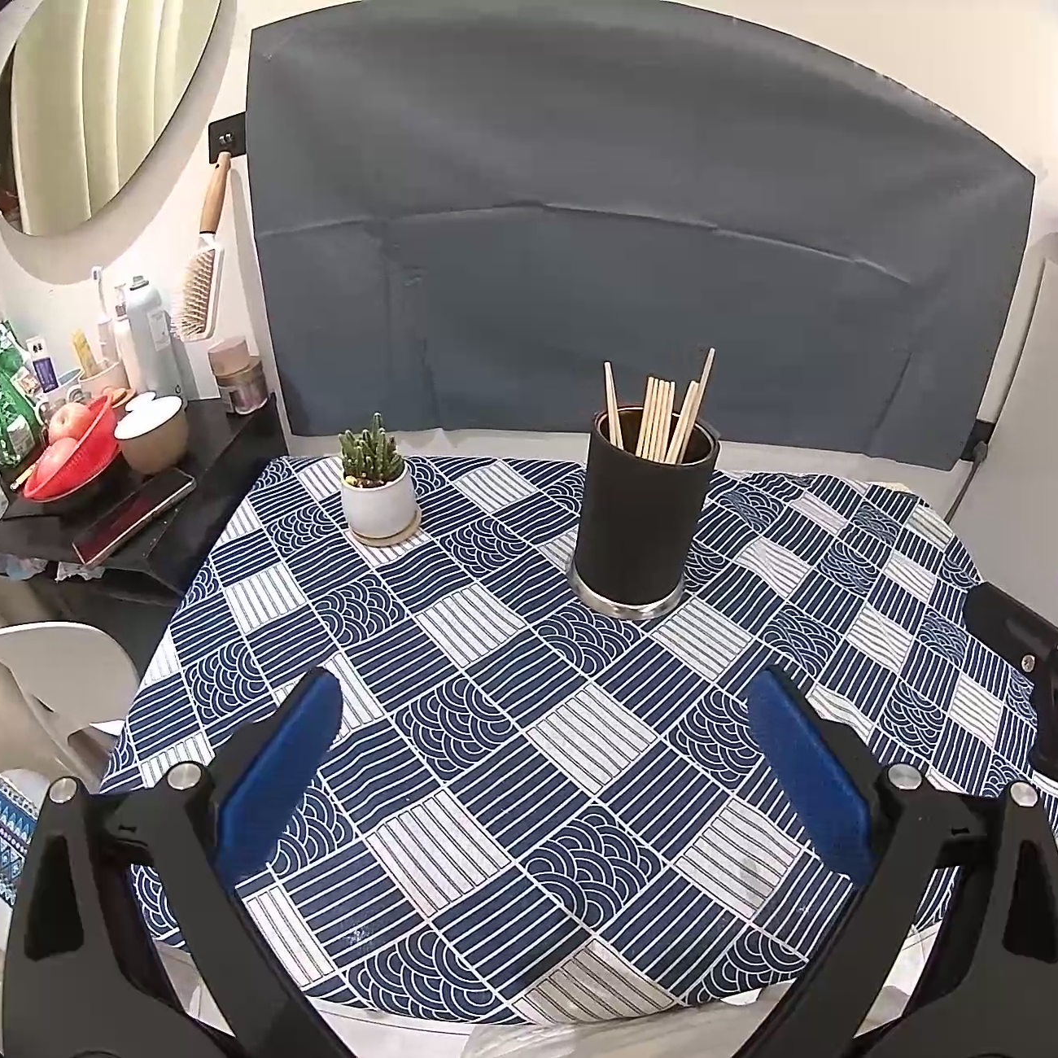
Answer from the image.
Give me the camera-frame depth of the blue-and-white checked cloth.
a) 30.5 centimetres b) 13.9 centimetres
a) 30.5 centimetres
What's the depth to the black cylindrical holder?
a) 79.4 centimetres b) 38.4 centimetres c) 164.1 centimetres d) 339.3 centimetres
b) 38.4 centimetres
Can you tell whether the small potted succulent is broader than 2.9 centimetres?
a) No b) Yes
b) Yes
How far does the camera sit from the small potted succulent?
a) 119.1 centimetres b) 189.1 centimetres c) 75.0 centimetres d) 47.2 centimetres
d) 47.2 centimetres
